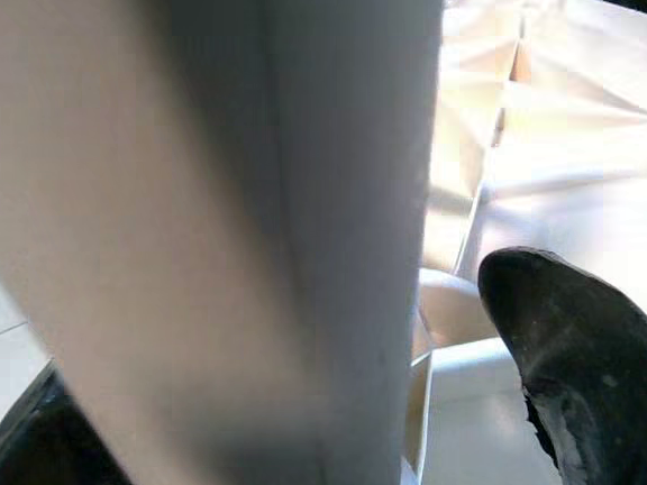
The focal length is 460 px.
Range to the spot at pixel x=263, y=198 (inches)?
1.8 inches
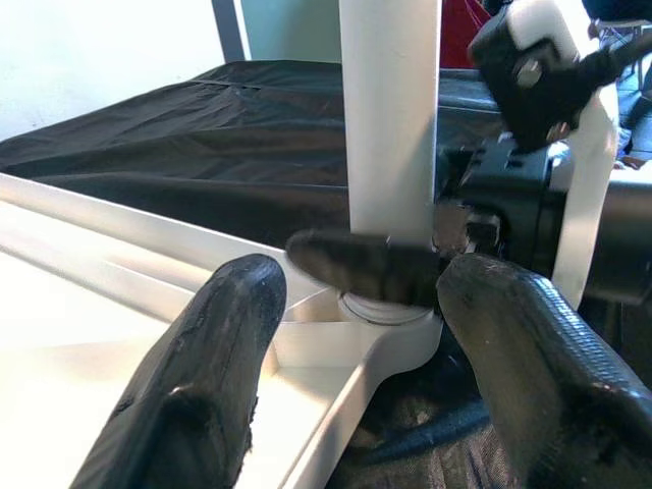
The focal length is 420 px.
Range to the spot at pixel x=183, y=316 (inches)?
2.8 inches
